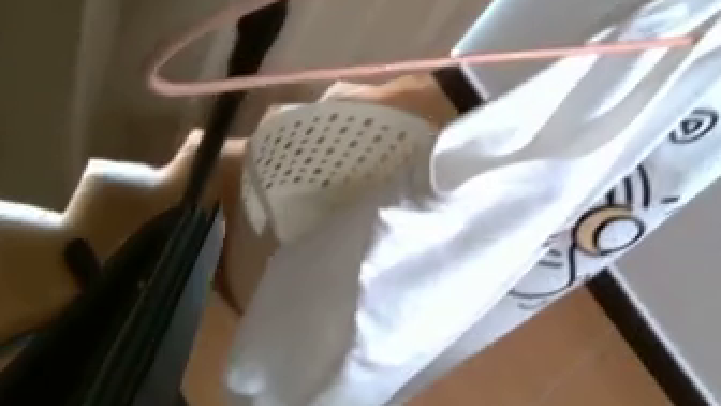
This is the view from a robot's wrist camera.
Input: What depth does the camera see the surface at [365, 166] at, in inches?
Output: 52.9 in
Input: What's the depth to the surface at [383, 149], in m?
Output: 1.307 m
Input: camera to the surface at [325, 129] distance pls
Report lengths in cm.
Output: 128.4 cm
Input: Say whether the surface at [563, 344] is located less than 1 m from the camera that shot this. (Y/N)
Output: N
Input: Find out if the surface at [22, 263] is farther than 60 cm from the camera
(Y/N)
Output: Y
